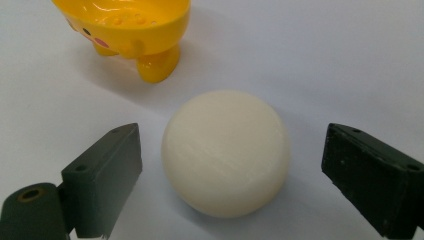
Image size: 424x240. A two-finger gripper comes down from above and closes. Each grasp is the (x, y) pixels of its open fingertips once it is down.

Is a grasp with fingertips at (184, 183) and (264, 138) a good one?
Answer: No

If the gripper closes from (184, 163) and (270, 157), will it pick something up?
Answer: No

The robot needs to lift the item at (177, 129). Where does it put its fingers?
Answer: [[154, 165], [301, 154]]

